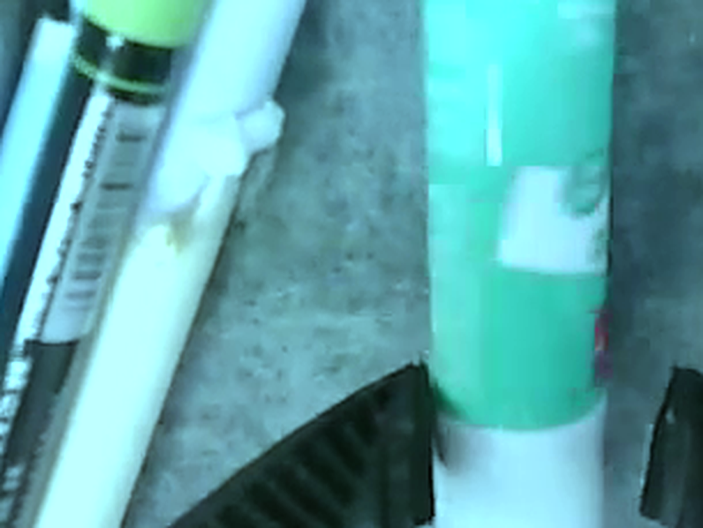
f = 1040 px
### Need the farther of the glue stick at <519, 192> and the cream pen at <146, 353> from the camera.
the cream pen

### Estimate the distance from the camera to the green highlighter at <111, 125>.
0.106 metres

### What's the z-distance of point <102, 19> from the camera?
0.102 metres

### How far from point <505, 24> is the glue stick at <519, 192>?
0.017 metres

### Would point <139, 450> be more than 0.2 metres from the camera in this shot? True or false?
false

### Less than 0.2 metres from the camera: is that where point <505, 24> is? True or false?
true

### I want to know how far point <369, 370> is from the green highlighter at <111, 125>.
0.044 metres

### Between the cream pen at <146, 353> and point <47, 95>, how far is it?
0.030 metres

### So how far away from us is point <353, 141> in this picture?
0.120 metres

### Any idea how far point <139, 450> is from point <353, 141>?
0.046 metres

